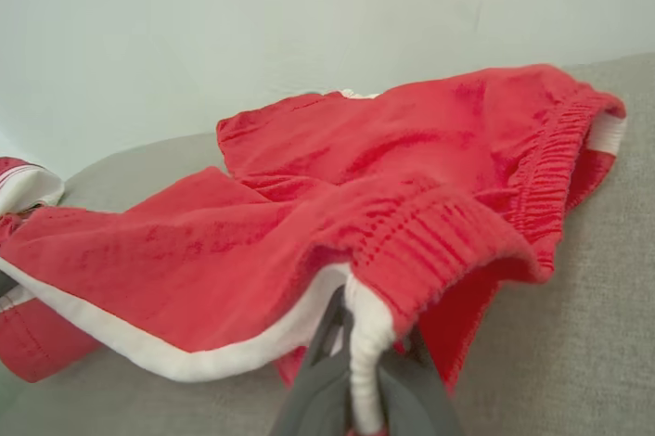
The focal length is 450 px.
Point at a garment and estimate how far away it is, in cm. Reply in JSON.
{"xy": [199, 285], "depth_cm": 20.5}
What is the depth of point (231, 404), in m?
0.191
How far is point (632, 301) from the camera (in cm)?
15.6
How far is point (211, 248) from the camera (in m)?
0.214
